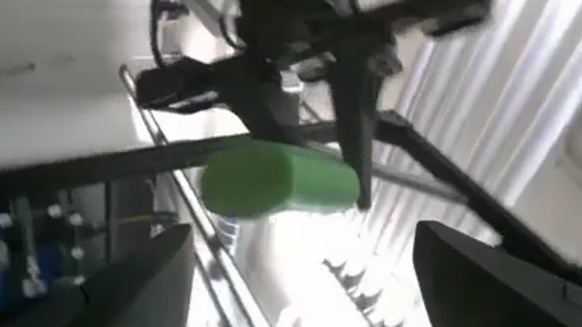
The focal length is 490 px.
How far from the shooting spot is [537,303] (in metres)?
0.071

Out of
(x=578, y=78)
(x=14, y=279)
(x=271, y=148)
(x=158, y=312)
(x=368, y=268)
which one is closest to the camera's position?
(x=158, y=312)

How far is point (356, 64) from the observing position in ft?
0.750

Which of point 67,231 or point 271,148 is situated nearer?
point 271,148

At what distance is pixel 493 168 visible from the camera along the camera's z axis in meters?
1.937

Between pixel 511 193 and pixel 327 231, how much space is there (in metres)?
1.266

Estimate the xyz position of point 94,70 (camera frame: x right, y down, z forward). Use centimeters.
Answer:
(-195.5, -92.4, 477.9)

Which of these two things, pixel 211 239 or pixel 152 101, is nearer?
pixel 152 101

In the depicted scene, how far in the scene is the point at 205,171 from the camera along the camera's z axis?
0.170 m

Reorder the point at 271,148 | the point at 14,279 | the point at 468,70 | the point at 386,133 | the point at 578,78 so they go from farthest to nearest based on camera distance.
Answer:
1. the point at 14,279
2. the point at 468,70
3. the point at 578,78
4. the point at 386,133
5. the point at 271,148

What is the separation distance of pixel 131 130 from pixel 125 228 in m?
1.418

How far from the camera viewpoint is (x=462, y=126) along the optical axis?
2044 millimetres

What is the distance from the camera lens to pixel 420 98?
2.240 meters

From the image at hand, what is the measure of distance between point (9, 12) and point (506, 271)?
495.4 centimetres

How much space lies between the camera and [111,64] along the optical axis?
4.889 metres

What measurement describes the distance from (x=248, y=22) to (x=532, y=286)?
19.5 cm

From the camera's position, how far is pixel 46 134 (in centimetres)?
454.4

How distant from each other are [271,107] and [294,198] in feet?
0.298

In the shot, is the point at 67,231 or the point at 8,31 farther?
the point at 67,231

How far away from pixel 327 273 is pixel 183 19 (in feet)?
10.850

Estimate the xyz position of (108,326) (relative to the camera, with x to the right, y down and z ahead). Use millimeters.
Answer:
(-23, 21, 62)

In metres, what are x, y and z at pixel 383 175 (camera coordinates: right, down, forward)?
(0.159, 0.020, 0.861)

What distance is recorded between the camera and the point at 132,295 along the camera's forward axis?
7.0cm
